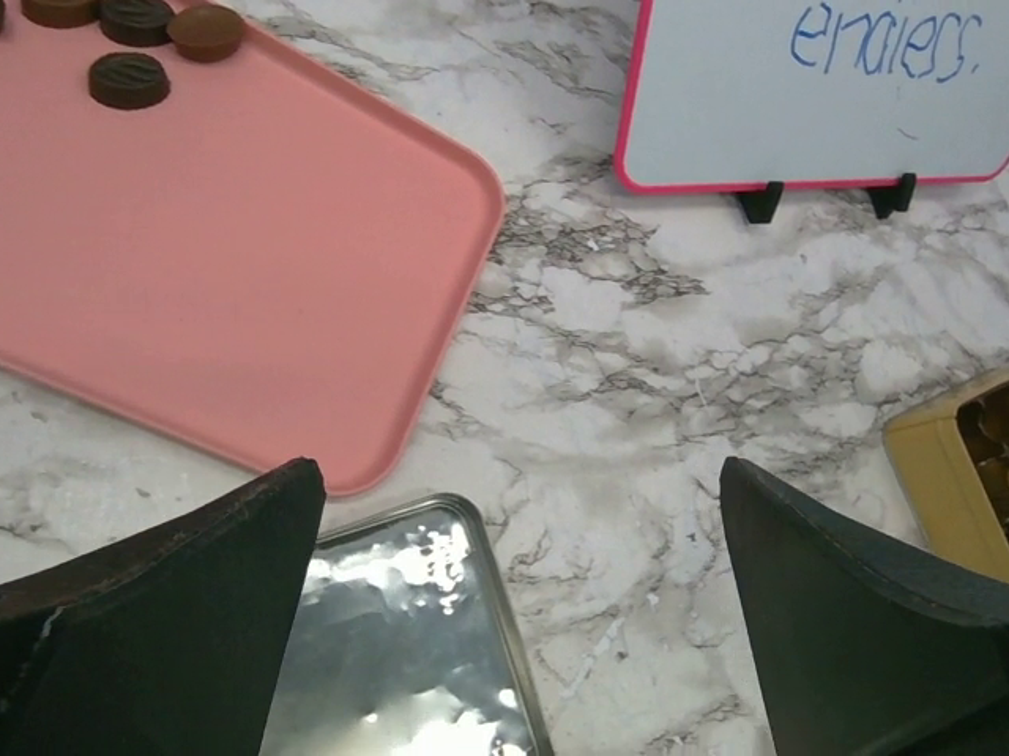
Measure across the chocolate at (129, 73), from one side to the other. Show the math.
Actual span ≈ 2.8 cm
Edge pixels: (129, 52), (129, 109)
Apparent span = 109 − 52 = 57 px
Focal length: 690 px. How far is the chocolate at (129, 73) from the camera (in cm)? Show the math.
Depth = focal length × actual span / apparent span = 690 × 2.8 / 57 = 33.9 cm
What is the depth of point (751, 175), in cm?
47.7
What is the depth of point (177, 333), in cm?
32.5
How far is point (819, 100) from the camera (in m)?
0.467
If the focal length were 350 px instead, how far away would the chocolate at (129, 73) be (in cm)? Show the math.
Depth = focal length × actual span / apparent span = 350 × 2.8 / 57 = 17.2 cm
